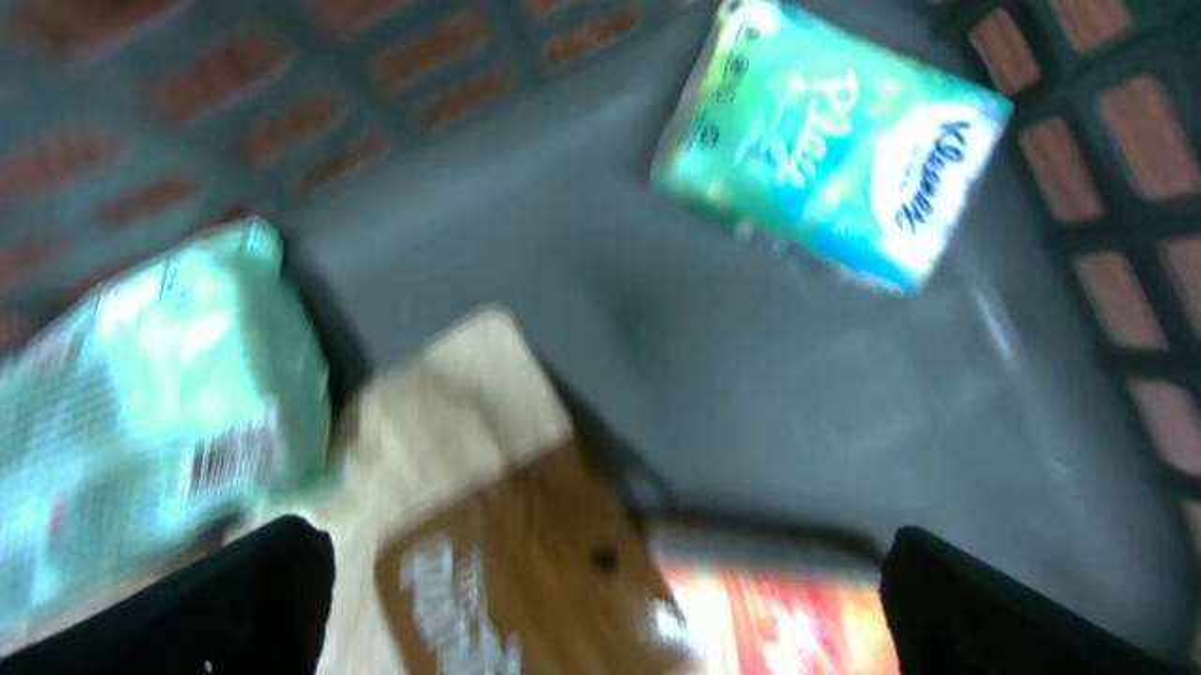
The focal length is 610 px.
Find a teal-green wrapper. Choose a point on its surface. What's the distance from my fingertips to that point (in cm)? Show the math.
Where the fingertips would meet: at (597, 554), depth ≈ 9.5 cm
Teal-green wrapper: at (828, 147), depth ≈ 14.7 cm
Forward = object depth − fingertip depth = 14.7 − 9.5 = 5.2 cm
Right of the fingertips ≈ 5.6 cm
Down from the fingertips ≈ -8.0 cm
Straight-line distance = √(forward² + right² + down²) = √(5.2² + 5.6² + (-8.0)²) = 11.1 cm
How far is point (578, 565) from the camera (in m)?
0.156
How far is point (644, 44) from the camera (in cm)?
16.5
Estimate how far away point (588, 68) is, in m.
0.165
